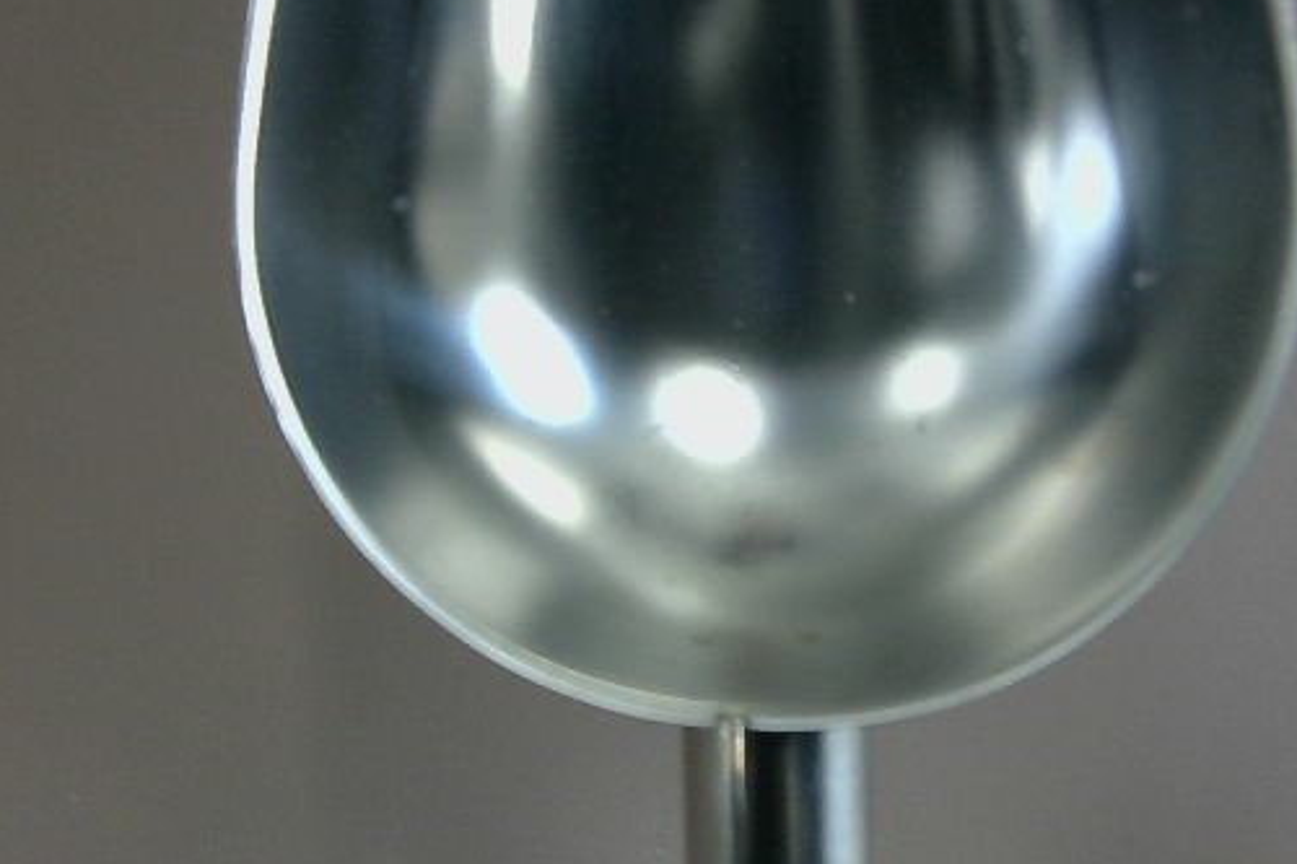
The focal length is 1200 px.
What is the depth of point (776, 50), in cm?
12.9
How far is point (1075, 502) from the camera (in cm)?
13.5
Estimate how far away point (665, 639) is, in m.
0.124
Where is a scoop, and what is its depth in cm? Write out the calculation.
Position in the image: (774, 185)
Opposite edges: (263, 372), (1280, 372)
Apparent size = 1280 - 263 = 1017 px
Physical size ~ 11.3 cm
Depth = focal length * physical size / apparent size = 1200 * 11.3 / 1017 = 13.3 cm
